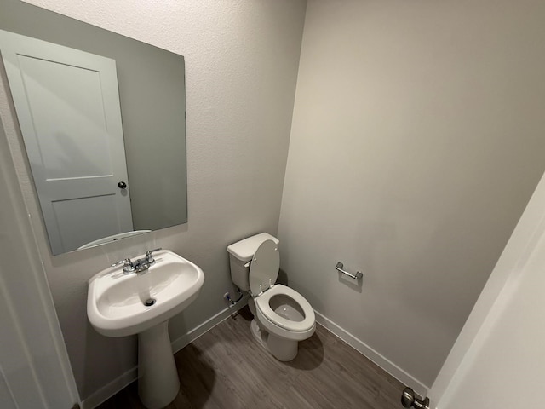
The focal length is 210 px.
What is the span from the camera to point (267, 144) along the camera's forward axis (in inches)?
61.7

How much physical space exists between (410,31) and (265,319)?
6.20 feet

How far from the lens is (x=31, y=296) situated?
1.04ft

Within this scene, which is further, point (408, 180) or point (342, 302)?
point (342, 302)

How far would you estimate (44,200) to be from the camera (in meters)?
0.81

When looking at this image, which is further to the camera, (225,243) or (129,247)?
(225,243)

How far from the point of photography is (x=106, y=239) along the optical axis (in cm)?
100

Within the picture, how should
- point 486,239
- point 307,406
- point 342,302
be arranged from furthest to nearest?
point 342,302, point 307,406, point 486,239

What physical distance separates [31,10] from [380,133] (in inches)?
62.5

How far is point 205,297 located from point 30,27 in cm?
159

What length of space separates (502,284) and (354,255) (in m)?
1.07

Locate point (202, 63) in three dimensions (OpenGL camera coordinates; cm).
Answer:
(-37, 75, -110)

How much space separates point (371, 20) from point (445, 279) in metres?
1.54

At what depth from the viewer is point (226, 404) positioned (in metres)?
1.22

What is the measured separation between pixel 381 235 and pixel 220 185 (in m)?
1.12

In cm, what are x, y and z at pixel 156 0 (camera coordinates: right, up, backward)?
(-50, 87, -89)

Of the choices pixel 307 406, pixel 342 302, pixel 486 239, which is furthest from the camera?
pixel 342 302

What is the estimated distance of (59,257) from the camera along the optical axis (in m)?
0.88

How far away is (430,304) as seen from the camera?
125 cm

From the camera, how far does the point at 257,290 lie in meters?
1.60

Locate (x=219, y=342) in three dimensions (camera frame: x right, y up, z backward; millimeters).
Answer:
(-404, -1050, -1573)

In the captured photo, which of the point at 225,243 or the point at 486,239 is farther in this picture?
the point at 225,243

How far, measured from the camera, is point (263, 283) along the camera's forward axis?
1645 mm
